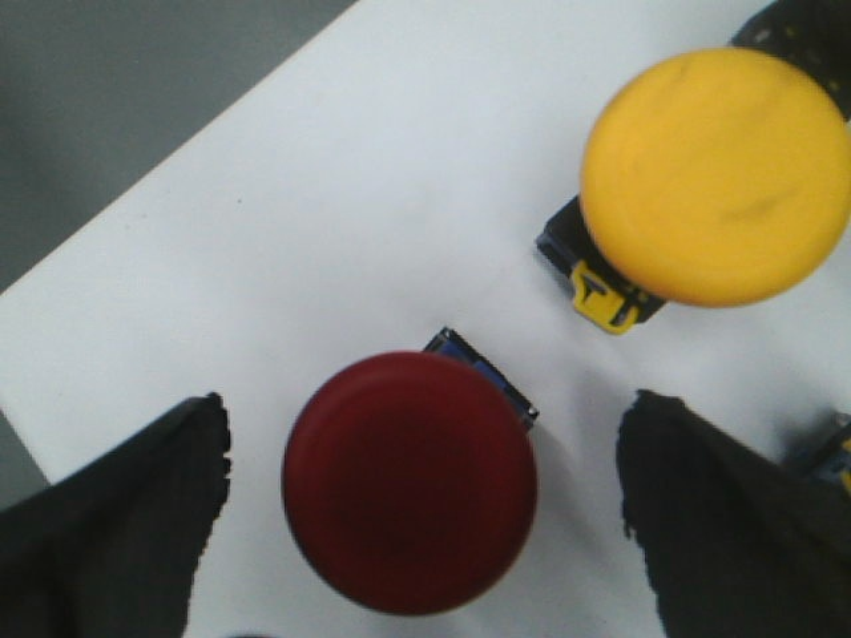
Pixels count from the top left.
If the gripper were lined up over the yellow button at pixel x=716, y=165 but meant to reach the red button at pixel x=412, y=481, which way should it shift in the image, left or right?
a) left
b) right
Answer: a) left
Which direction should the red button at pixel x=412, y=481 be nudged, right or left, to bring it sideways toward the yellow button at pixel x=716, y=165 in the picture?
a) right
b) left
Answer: a) right
